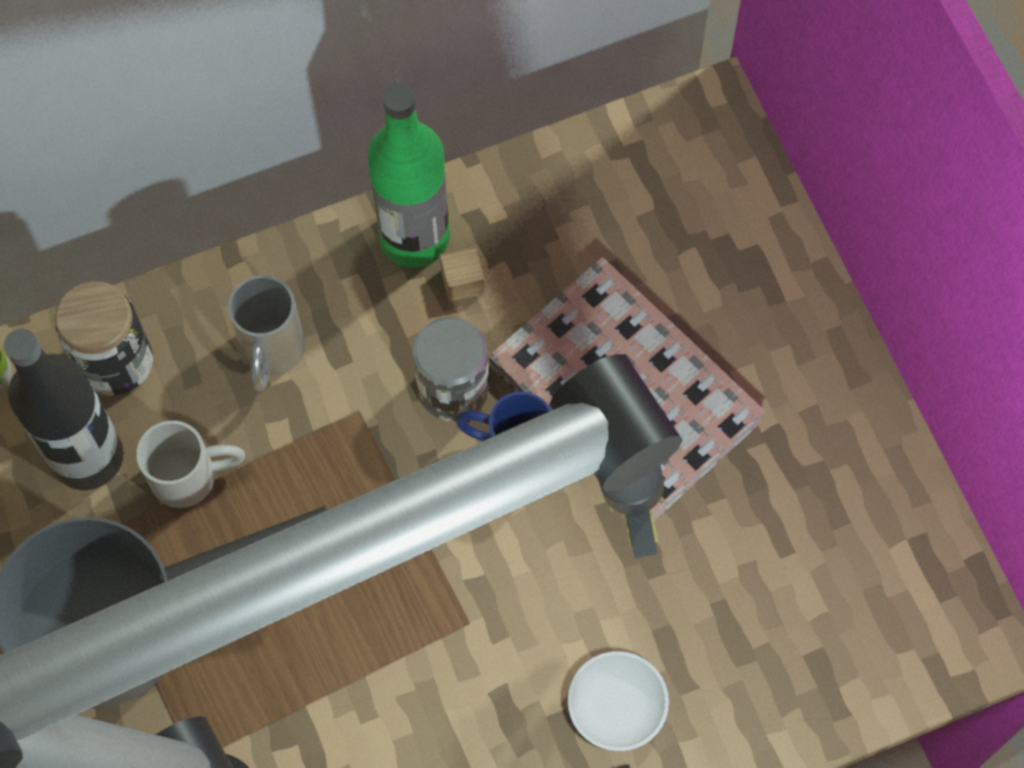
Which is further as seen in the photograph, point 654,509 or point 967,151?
point 654,509

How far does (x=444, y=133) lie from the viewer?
7.877 ft

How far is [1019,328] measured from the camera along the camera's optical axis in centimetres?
178.7

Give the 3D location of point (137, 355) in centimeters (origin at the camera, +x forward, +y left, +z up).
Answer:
(208.5, 38.2, 2.9)

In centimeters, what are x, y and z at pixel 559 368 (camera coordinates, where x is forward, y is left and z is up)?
(211.6, -4.9, 1.6)

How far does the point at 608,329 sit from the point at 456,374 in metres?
0.194

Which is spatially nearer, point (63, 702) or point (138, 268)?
point (63, 702)

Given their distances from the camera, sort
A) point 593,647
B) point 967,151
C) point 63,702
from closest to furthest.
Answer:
point 63,702
point 967,151
point 593,647

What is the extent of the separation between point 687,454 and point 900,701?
1.059 ft

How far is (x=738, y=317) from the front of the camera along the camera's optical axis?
7.106 feet

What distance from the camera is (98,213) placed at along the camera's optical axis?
2250 millimetres

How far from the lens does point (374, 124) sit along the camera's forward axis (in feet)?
7.599

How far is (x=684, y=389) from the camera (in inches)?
82.94

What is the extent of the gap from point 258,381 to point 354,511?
58.2cm

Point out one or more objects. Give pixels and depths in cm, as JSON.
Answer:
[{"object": "mug", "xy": [181, 463], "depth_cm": 210.3}]

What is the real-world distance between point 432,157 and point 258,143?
318 mm

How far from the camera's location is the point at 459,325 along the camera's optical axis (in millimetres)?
2045

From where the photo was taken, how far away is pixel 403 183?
6.599 ft
